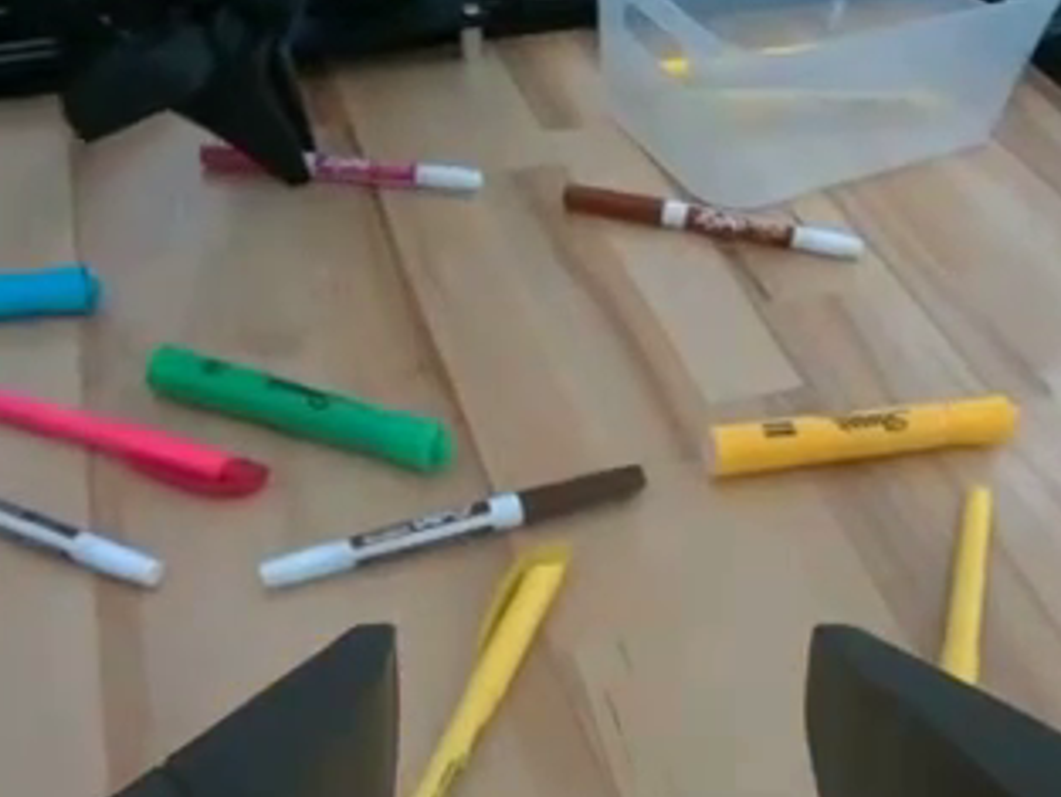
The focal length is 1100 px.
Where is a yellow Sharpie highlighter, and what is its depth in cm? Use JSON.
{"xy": [764, 445], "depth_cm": 39.2}
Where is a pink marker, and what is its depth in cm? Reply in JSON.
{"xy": [184, 462], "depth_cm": 38.4}
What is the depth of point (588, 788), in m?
0.32
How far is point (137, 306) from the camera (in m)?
0.46
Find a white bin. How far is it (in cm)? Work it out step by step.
Pixel: (808, 66)
Edges: (609, 84), (1059, 0)
Size in pixels = √((1059 − 609)² + (84 − 0)²) = 458 px
Physical size ≈ 21.0 cm
Depth = focal length × physical size ÷ size in pixels = 1100 × 21.0 ÷ 458 = 50.4 cm
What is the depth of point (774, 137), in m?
0.50
